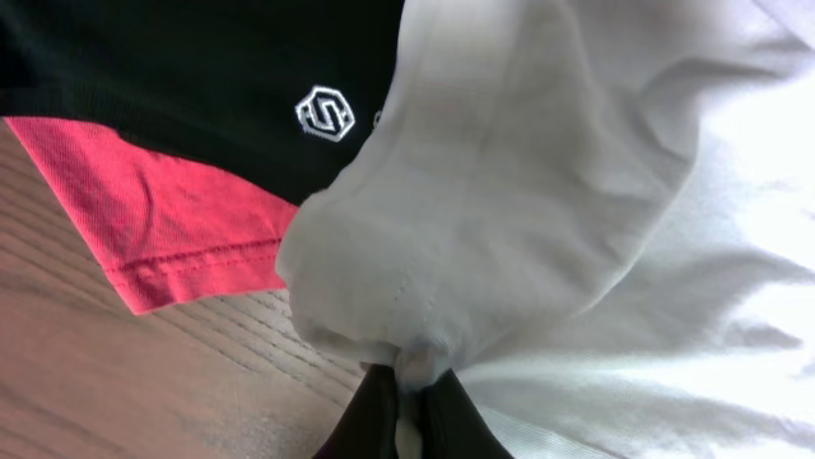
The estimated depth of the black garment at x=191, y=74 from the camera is 5 inches.
